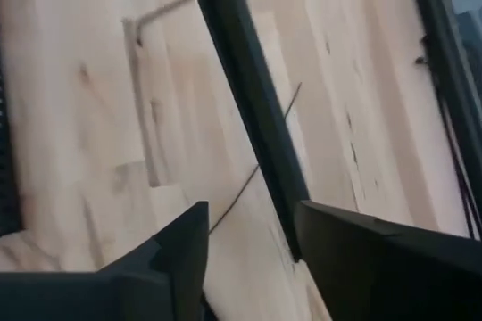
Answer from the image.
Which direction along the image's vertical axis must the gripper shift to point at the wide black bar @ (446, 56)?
up
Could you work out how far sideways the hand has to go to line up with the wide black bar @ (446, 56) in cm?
25.1 to the right
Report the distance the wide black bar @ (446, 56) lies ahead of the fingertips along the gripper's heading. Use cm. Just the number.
26.4
